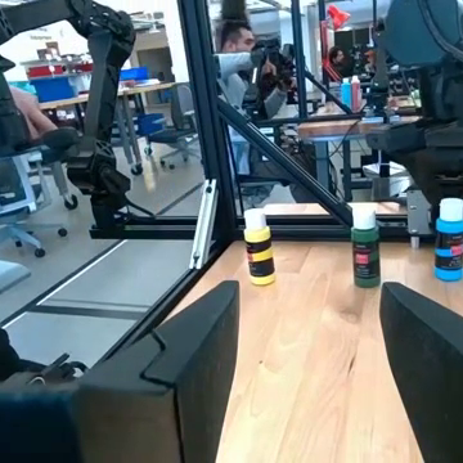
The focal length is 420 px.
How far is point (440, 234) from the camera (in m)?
0.508
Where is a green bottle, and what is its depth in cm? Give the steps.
Position in the image: (364, 224)
Edge pixels: (363, 205), (367, 288)
Size in pixels = √((367 - 363)² + (288 - 205)²) = 83 px
Real size ≈ 10.4 cm
Depth = focal length × real size / size in pixels = 420 × 10.4 / 83 = 52.6 cm
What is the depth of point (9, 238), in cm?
317.7
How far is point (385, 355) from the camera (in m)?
0.403
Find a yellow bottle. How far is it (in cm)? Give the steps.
Position in the image: (256, 232)
Edge pixels: (254, 208), (263, 284)
Size in pixels = √((263 - 254)² + (284 - 208)²) = 77 px
Real size ≈ 10.2 cm
Depth = focal length × real size / size in pixels = 420 × 10.2 / 77 = 55.6 cm
